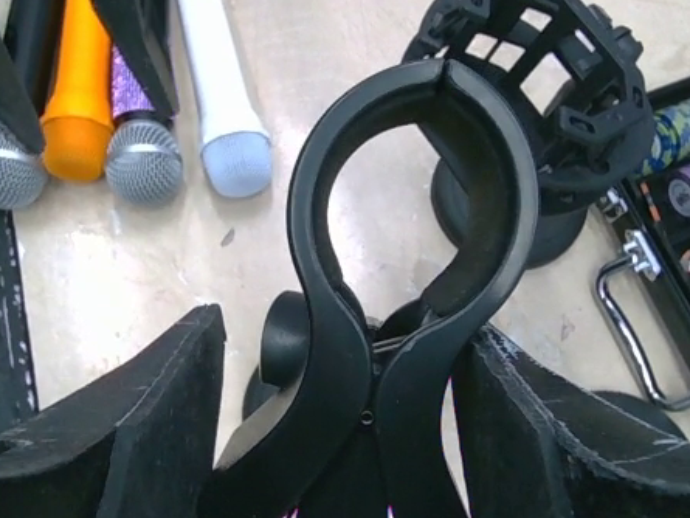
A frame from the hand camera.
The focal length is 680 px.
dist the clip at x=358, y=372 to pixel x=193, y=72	41 centimetres
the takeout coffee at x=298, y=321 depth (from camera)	not in the image
